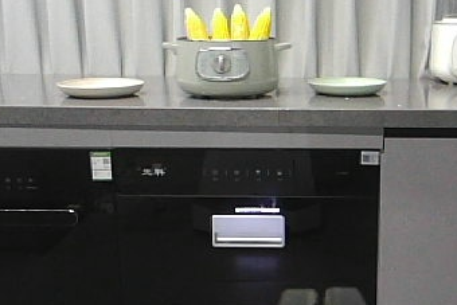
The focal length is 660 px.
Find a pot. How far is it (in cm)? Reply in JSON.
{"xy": [225, 69], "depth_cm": 149.2}
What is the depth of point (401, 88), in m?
1.796
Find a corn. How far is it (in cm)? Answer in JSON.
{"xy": [238, 24], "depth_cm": 166.4}
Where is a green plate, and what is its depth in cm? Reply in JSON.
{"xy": [347, 85], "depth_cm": 163.4}
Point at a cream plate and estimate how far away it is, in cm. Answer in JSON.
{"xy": [100, 86], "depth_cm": 155.7}
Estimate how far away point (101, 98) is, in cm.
153.1
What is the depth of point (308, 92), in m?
1.686
